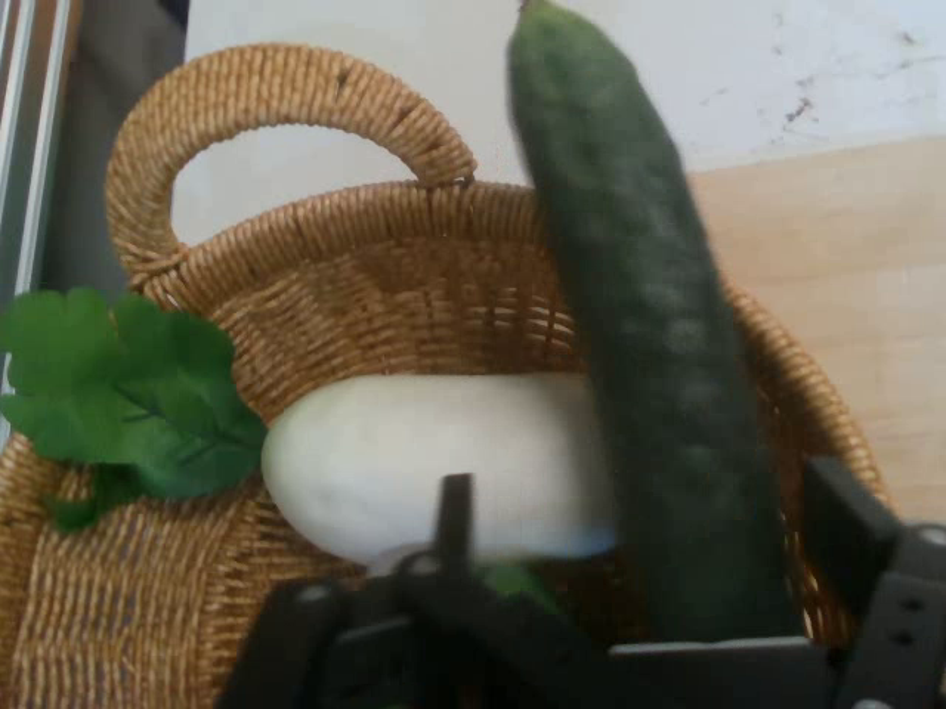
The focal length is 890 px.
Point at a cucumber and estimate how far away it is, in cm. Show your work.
Location: (695, 480)
Edge pixels: (582, 337), (725, 301)
Apparent size = √((725 − 582)² + (337 − 301)²) = 147 px
Physical size ≈ 3.0 cm
Depth = focal length × physical size ÷ apparent size = 890 × 3.0 ÷ 147 = 18.2 cm
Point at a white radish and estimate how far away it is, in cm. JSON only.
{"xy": [359, 454], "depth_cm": 25.3}
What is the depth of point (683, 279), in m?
0.181
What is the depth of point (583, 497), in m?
0.243
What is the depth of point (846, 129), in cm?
33.0
